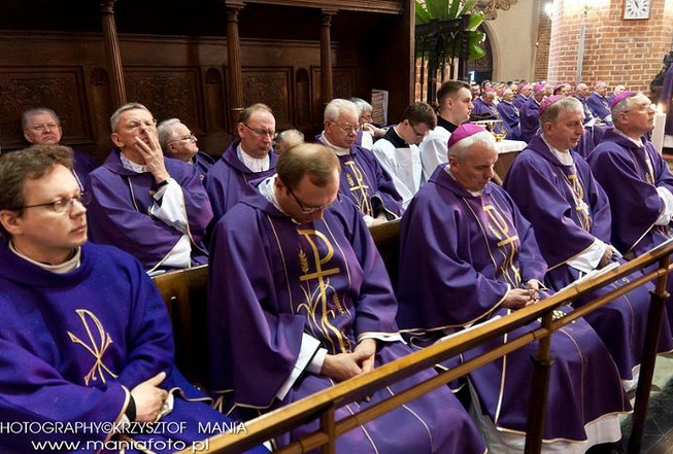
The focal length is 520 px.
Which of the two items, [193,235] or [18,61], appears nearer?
[193,235]

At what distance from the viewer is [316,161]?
209 centimetres

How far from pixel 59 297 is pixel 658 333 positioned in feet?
8.94

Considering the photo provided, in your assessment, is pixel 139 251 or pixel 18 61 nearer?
pixel 139 251

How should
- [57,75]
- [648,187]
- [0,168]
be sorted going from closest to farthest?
[0,168] < [648,187] < [57,75]

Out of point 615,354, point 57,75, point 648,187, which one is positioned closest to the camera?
point 615,354

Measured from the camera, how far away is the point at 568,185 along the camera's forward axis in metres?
3.58

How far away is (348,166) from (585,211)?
1.80 m

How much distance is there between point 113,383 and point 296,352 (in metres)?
0.69

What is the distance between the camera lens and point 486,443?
8.31 feet

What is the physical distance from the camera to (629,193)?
153 inches

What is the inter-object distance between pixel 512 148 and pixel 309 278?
5.01m

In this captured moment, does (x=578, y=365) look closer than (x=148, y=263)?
Yes

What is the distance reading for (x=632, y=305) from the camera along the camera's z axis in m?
3.07

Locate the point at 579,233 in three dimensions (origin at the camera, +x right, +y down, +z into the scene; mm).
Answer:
(1583, 40, 3325)

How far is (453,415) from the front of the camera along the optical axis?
2.10 metres

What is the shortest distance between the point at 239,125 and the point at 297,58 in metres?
2.40

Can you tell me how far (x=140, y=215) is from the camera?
313 cm

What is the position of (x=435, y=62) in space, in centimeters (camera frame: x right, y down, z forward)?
(133, -222, 689)

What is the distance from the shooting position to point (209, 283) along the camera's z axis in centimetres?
223

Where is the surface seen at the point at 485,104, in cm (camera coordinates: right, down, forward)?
(319, -261, 1090)

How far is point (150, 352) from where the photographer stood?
1.93 m

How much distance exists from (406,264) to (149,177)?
5.56ft
